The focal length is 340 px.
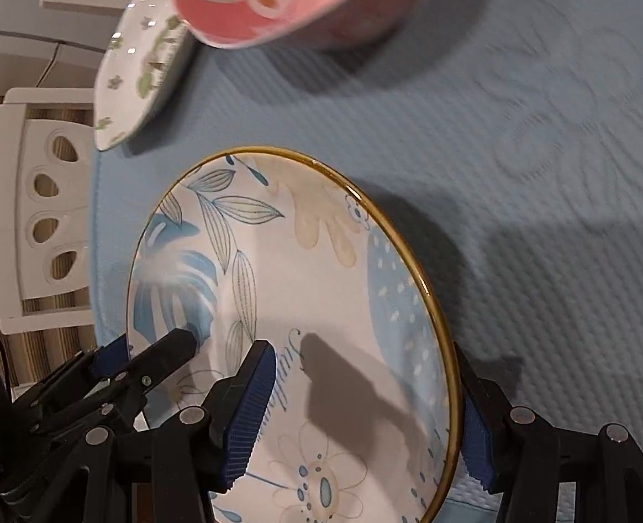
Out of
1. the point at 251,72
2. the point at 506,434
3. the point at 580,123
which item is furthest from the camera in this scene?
the point at 251,72

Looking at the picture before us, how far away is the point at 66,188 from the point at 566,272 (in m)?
0.582

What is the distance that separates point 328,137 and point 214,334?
0.395ft

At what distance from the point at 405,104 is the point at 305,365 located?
0.406 ft

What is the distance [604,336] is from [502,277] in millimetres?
52

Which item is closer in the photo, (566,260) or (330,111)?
(566,260)

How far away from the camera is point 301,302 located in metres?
0.146

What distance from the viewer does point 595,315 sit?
0.100 metres

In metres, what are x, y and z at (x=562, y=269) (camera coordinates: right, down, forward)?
(0.092, 0.003, 0.108)

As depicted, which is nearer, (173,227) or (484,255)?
(484,255)

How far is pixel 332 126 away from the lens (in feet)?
0.517

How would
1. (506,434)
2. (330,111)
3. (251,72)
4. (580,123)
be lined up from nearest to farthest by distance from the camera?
(506,434), (580,123), (330,111), (251,72)

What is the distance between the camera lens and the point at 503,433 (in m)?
0.067

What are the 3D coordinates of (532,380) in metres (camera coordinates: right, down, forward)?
(0.087, 0.050, 0.115)

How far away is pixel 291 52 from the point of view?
0.553 ft

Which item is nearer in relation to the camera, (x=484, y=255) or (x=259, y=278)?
(x=484, y=255)

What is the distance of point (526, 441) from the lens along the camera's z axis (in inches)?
2.37

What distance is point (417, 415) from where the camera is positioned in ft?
0.344

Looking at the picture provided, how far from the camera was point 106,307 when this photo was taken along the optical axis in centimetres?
32.7

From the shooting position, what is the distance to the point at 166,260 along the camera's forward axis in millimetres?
192

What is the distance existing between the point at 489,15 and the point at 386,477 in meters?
0.203

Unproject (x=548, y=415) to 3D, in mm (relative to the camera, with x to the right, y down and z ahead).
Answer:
(96, 66, 110)

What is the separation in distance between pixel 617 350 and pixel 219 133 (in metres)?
0.245
